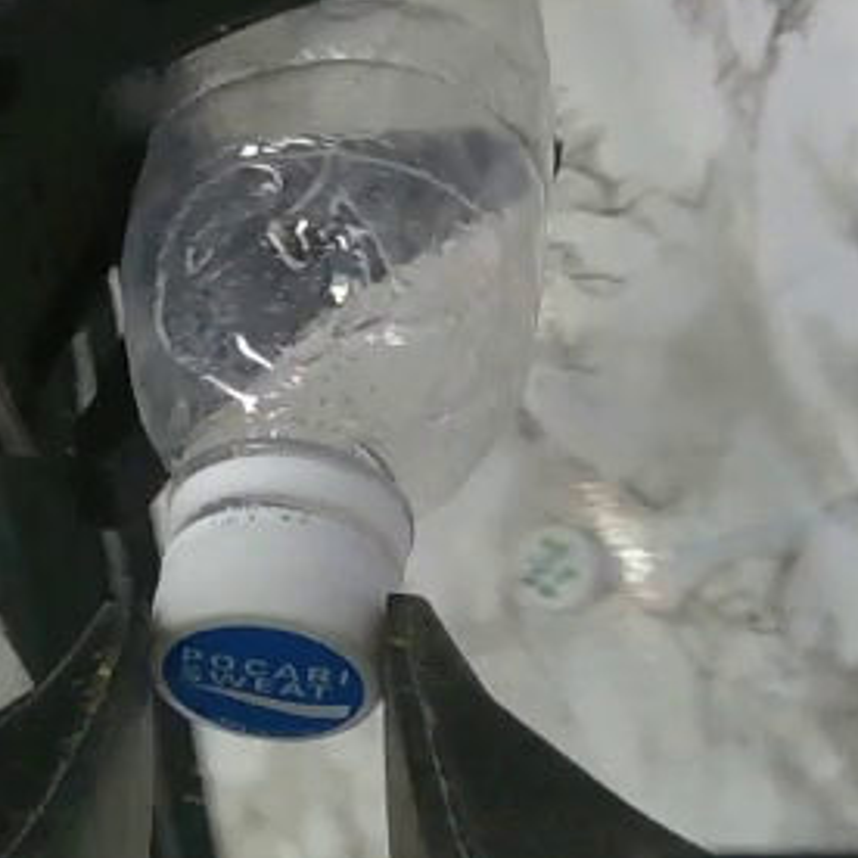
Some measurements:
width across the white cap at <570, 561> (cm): 3.0
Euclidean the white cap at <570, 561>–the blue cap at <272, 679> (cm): 29.3
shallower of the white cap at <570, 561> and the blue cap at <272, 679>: blue cap
